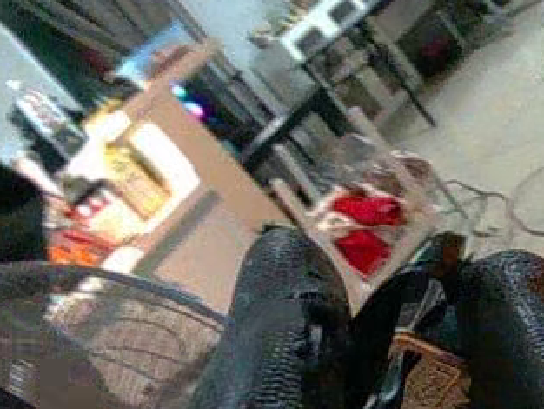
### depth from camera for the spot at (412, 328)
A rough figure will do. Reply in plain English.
3 inches, roughly.

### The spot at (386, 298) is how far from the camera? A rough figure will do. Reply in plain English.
3 inches from the camera.

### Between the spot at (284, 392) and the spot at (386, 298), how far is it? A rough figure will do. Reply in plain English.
1 inch or so.

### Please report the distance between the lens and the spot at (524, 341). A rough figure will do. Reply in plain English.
It's roughly 3 inches from the lens.

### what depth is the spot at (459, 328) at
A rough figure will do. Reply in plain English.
It's about 3 inches away.

